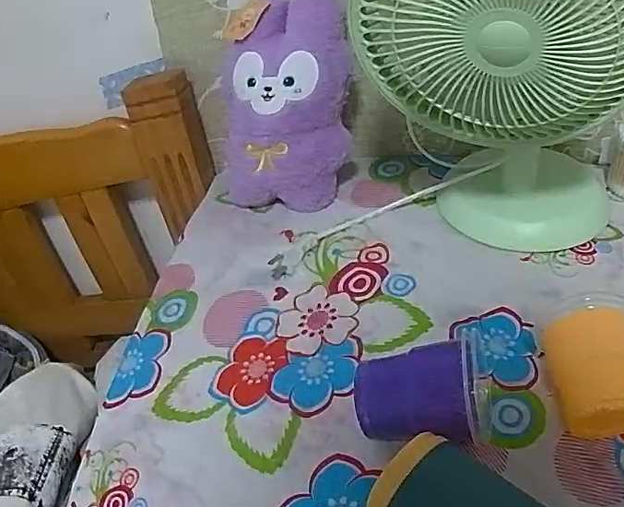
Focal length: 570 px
Along the optical axis, the surface at (197, 182) is offset behind the surface at (232, 0) by 3.8 in.
The 3D distance between the surface at (182, 351) and the surface at (244, 399) comes to 3.4 in.
Seen from the camera, the surface at (240, 494) lies at a depth of 14.2 in.
Measured from the camera, the surface at (218, 38) sits behind the surface at (244, 399) by 7.2 in.
The estimated distance from the surface at (232, 0) to the surface at (197, 182) is 8.5 in.
The surface at (532, 356) sits 15.7 in from the camera.
Relative to the camera, the surface at (182, 351) sits at a depth of 18.7 in.
